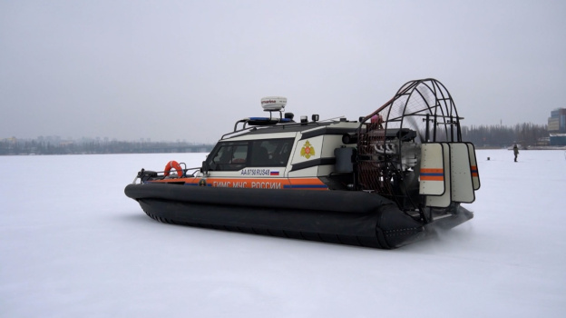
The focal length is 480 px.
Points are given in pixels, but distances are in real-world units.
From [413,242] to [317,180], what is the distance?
1384 mm

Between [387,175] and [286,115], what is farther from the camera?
[286,115]

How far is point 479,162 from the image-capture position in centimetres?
2709

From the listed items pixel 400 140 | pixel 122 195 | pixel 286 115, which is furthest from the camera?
pixel 122 195

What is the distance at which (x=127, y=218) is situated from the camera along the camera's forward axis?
8445mm

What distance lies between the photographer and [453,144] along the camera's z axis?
586 cm

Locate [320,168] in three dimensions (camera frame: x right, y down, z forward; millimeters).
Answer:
(486, 123, 6188)

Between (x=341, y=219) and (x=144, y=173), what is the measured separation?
4.52 m

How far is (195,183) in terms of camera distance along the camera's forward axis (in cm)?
762

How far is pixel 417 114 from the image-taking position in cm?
622

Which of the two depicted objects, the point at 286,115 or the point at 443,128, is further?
the point at 286,115

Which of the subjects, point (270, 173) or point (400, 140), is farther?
point (270, 173)

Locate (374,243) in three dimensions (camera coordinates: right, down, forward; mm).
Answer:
(1032, 950, 5430)

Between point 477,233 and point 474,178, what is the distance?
841 mm

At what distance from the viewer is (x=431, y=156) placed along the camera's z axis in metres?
5.75

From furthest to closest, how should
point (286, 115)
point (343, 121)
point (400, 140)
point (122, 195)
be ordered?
point (122, 195)
point (286, 115)
point (343, 121)
point (400, 140)

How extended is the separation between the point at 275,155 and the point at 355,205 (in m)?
1.77

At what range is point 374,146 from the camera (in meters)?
6.02

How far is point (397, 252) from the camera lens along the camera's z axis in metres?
5.42

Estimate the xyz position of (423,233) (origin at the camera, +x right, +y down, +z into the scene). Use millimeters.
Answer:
(1646, 868, 5633)

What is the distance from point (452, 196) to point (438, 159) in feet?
1.75

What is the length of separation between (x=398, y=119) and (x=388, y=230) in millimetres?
1416

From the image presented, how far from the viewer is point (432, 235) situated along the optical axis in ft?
19.7
